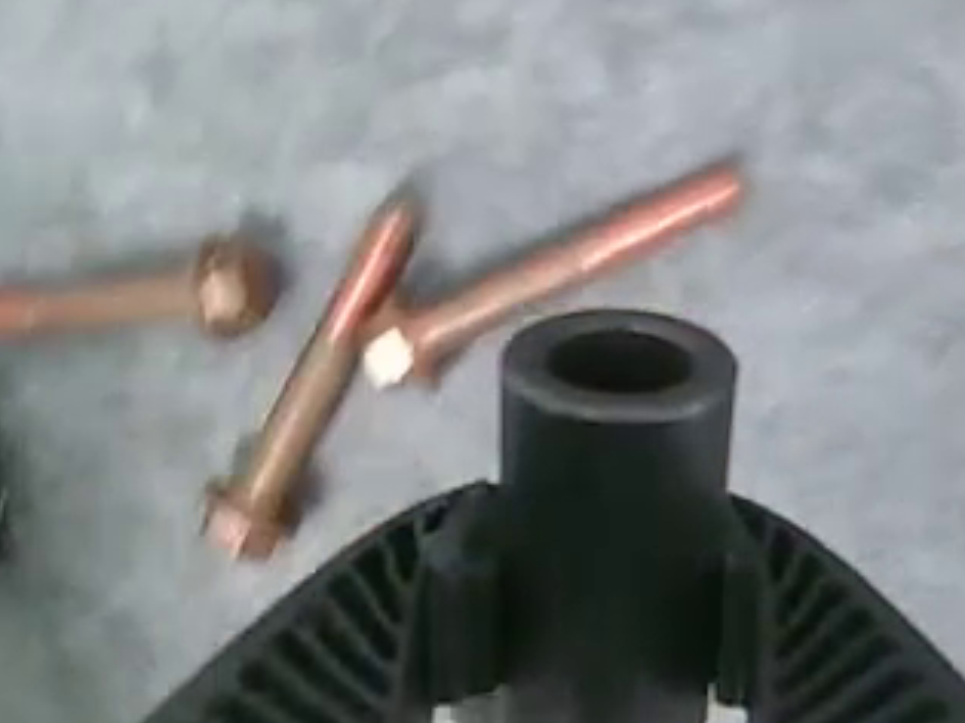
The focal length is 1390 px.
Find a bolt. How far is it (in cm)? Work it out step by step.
Pixel: (246, 519)
Endpoints: (229, 554), (375, 216)
Span in the image = √((375 - 229)² + (554 - 216)²) = 368 px
Actual span ≈ 7.1 cm
Distance = focal length × actual span / span in the image = 1390 × 7.1 / 368 = 26.8 cm
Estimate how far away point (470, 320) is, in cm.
26.3
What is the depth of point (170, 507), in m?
0.287
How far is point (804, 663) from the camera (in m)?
0.107
